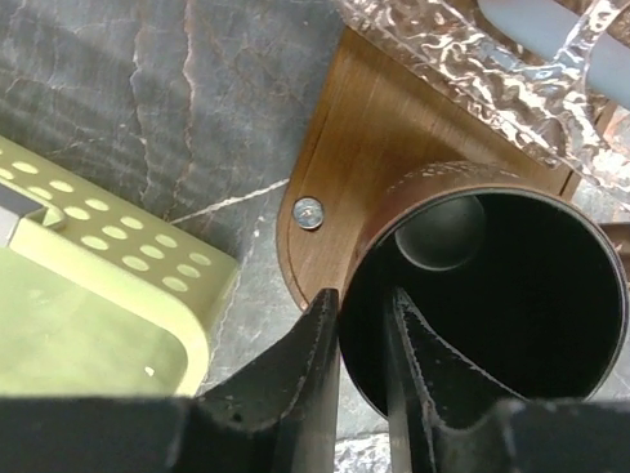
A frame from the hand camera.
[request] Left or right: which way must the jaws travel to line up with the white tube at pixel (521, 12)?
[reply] right
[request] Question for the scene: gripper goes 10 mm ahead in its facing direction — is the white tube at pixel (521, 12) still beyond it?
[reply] yes
